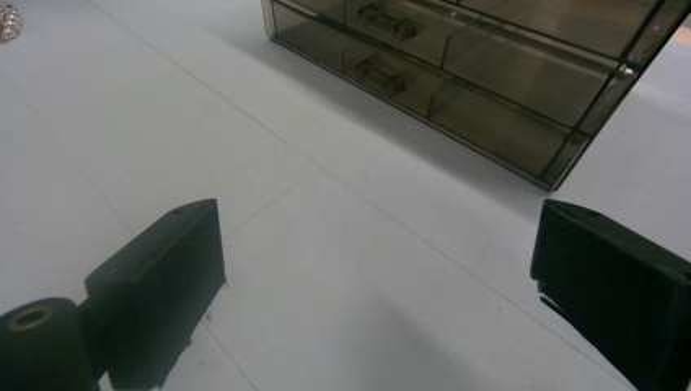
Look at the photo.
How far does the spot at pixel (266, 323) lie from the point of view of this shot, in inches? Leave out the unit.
5.6
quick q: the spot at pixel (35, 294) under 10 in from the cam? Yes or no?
Yes
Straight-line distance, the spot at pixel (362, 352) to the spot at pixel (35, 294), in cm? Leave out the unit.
13.9
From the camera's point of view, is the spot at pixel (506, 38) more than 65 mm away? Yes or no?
Yes
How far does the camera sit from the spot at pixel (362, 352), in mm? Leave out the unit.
135
